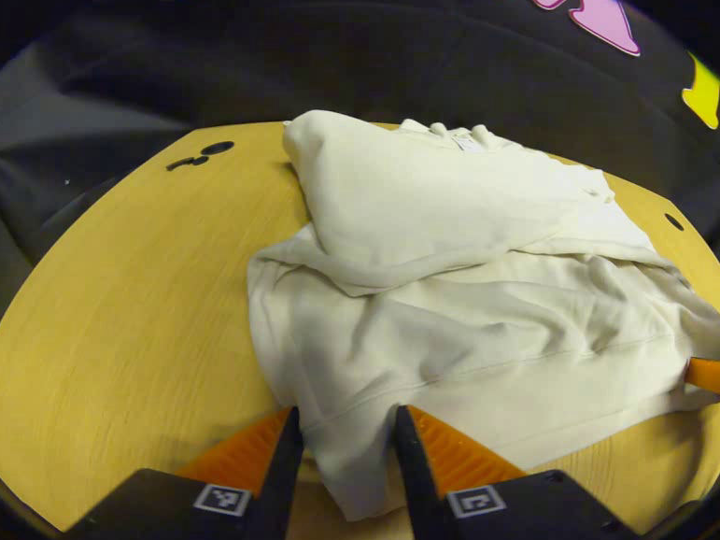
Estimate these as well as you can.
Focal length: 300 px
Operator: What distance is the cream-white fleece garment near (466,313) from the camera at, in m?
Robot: 0.173 m
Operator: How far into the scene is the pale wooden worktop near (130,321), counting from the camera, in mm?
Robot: 179 mm
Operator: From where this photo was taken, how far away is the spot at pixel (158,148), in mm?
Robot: 457 mm
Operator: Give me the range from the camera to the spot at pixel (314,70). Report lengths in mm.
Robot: 352 mm
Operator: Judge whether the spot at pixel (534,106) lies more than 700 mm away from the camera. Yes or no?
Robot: no
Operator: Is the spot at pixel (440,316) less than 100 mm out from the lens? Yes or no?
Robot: no
